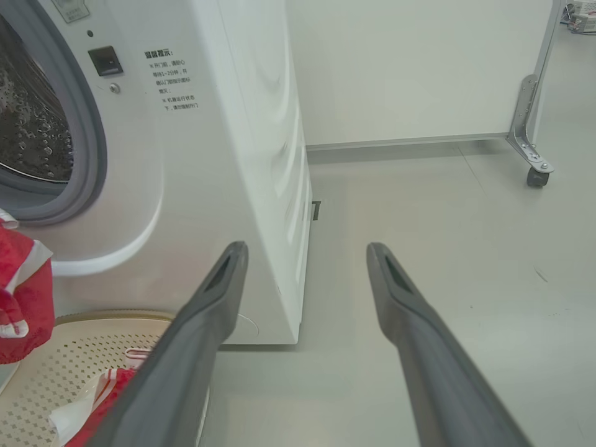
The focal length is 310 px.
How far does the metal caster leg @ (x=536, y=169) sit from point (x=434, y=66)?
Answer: 348 mm
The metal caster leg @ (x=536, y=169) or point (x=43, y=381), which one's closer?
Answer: Point (x=43, y=381)
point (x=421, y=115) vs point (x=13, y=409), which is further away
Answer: Point (x=421, y=115)
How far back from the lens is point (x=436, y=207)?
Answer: 737 mm
